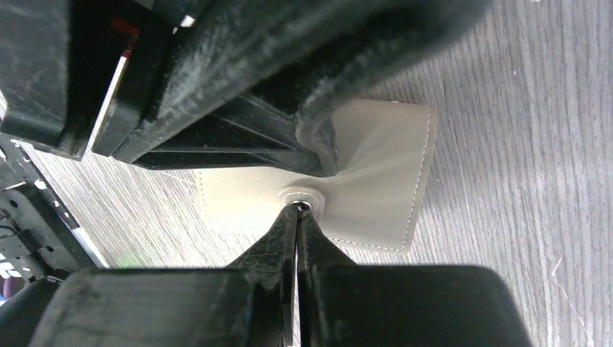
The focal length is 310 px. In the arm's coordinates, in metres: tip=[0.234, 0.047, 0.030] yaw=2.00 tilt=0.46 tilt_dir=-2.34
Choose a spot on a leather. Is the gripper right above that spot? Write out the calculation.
Leather: pixel (364, 202)
Where the gripper would land: (305, 189)
Error right in the image ≈ 0.032 m
Error up in the image ≈ 0.012 m, ignoring height (the point only appears below the landing spot because of the viewpoint)
Image right, in the arm's axes = (cos(yaw), sin(yaw)) = (cos(2.00), sin(2.00)) = (-0.416, 0.909)
Image up, in the arm's axes = (-sin(yaw), cos(yaw)) = (-0.909, -0.416)
Move = error right × image right + error up × image up = 0.032 × (-0.416, 0.909) + 0.012 × (-0.909, -0.416) = (-0.024, 0.024) m
Goal = tip + move = (0.234, 0.047) + (-0.024, 0.024) = (0.210, 0.071) m
Length of the move = √((-0.024)² + 0.024²) = 0.034 m
Lined up (within 0.02 m)? 0.034 ≥ 0.02, so no
